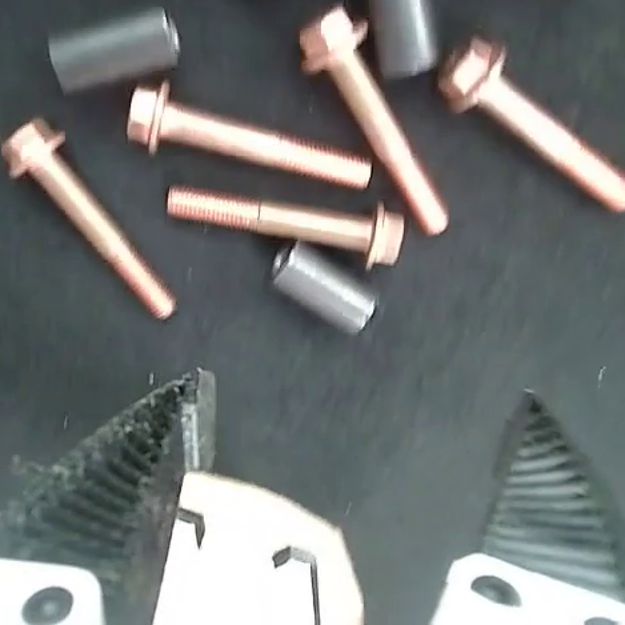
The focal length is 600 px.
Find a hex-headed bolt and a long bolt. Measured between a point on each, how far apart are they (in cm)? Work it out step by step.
Hex-headed bolt: pixel (376, 235), depth ≈ 19.0 cm
Long bolt: pixel (29, 148), depth ≈ 18.6 cm
Gap across the image ≈ 11.1 cm
Depth gap = 19.0 - 18.6 = 0.4 cm
Straight-line distance = √(gap across the image² + depth gap²) = √(11.1² + 0.4²) = 11.1 cm
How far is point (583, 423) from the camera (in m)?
0.230
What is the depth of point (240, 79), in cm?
18.7
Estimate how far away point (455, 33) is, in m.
0.178
